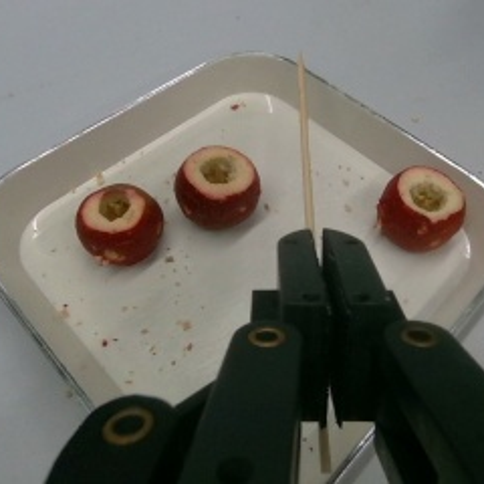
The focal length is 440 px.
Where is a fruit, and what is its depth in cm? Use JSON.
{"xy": [422, 200], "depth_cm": 15.7}
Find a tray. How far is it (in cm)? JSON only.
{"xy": [132, 327], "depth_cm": 14.6}
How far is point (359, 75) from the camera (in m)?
0.229
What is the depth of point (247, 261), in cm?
16.1
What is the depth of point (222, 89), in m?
0.207
